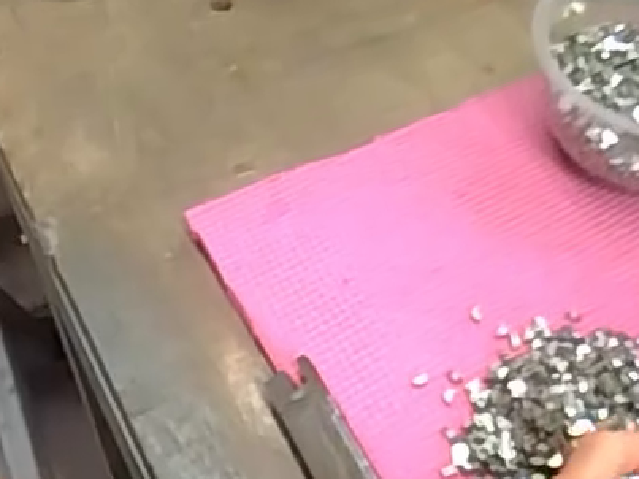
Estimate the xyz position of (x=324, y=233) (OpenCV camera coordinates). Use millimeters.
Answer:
(2, -2, 415)

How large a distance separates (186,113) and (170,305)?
0.11 m

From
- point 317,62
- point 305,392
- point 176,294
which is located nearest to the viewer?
point 305,392

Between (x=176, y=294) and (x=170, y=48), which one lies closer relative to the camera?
(x=176, y=294)

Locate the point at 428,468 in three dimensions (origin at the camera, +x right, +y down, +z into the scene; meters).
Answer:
(0.040, 0.084, 0.354)

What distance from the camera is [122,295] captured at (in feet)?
1.32

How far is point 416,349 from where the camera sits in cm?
38.4

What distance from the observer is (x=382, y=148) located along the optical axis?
447 mm

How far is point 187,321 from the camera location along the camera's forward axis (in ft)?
1.31

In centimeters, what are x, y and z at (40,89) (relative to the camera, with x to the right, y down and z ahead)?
(-13.9, -7.5, 47.4)

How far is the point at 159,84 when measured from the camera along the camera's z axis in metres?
0.48

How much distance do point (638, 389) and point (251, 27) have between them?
27.0cm

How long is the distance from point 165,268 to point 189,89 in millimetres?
108

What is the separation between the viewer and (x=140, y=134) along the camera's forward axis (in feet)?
1.51

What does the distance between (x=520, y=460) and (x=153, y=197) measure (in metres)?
0.20

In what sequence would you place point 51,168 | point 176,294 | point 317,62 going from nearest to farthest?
point 176,294
point 51,168
point 317,62

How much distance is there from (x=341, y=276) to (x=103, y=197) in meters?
0.12

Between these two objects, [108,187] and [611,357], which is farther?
[108,187]

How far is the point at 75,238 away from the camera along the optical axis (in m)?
0.42

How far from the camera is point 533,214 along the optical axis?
1.406 feet

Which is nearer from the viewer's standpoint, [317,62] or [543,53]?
[543,53]

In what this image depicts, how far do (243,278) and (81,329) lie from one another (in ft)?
0.23

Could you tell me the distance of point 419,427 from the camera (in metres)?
0.36
